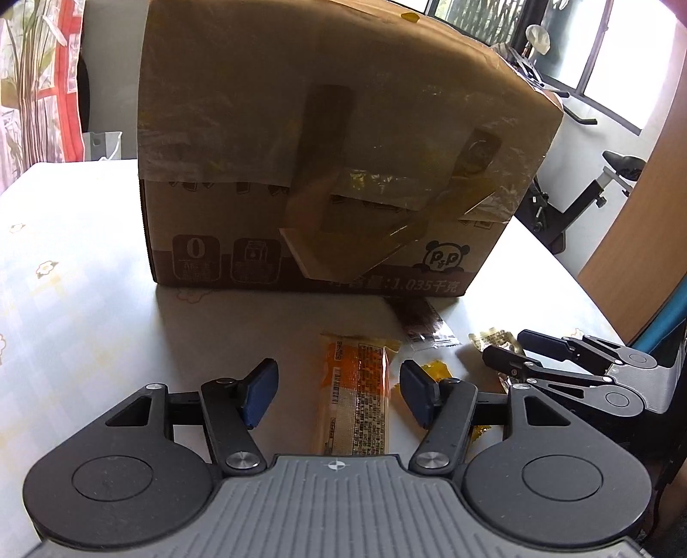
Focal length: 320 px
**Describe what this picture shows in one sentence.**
A dark two-fingered gripper is positioned around a small orange packet on a white table, with more small packets, a second gripper and a large taped cardboard box nearby, and an exercise bike in the background.

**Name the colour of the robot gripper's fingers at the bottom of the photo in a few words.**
Black and dark grey

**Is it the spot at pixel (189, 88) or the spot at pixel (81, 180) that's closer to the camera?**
The spot at pixel (189, 88)

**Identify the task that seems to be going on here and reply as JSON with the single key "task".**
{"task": "picking up small packaged items from a table"}

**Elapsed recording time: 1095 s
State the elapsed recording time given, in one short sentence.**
The elapsed recording time is 1095 s.

